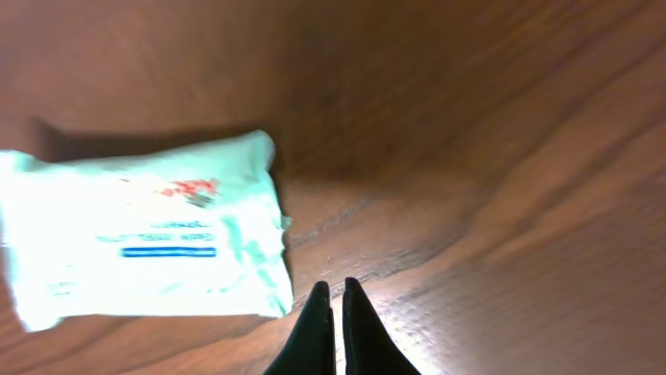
the mint pouch at (142, 234) approach-axis distance ahead of gripper:
4.9 centimetres
the mint pouch at (142, 234) horizontal side vs hand:
left
